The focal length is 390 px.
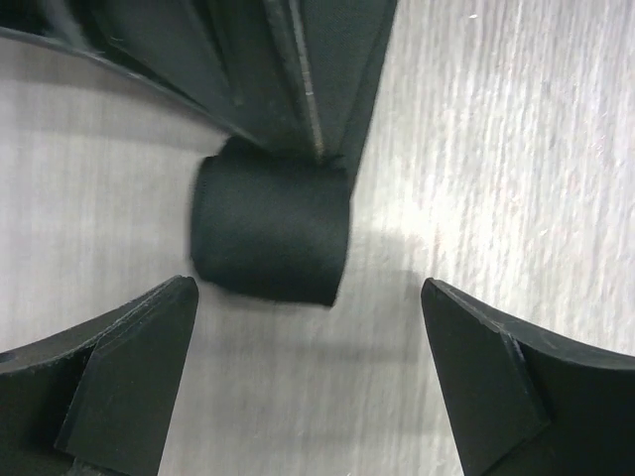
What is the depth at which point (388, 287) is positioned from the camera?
6.30 inches

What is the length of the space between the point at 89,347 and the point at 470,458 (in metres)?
0.101

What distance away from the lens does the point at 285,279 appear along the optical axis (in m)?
0.123

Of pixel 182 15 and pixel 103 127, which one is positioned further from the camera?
pixel 103 127

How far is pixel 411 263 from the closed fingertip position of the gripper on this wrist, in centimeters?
4.3

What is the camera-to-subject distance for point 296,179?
124 millimetres

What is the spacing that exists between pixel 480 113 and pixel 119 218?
153mm

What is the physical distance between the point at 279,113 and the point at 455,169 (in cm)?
7.8

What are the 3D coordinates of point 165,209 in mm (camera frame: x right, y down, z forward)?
(-62, -12, 157)

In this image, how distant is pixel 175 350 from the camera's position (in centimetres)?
12.6

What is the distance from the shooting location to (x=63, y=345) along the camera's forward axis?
0.083m

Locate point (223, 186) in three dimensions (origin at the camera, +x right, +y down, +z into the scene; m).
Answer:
(-0.029, -0.016, 0.118)

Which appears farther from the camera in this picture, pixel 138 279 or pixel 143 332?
pixel 138 279

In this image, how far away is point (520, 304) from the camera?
161mm

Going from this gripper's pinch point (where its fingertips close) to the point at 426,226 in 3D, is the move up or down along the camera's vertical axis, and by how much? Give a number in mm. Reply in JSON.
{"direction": "up", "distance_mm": 24}

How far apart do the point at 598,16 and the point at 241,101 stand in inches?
5.89

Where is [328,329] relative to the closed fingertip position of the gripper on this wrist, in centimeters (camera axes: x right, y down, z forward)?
(0.8, 1.9, 1.1)

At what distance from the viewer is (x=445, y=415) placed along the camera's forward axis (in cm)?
16.3

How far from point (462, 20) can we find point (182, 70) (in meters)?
0.113

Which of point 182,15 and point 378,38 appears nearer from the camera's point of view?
point 182,15

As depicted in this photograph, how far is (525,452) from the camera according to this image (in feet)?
0.260

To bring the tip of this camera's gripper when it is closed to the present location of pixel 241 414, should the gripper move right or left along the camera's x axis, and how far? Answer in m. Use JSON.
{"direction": "left", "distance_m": 0.029}

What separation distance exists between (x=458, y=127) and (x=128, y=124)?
0.439 ft

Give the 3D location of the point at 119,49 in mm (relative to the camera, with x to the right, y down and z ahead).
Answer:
(-58, -56, 112)

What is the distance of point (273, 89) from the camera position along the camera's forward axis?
0.117 metres
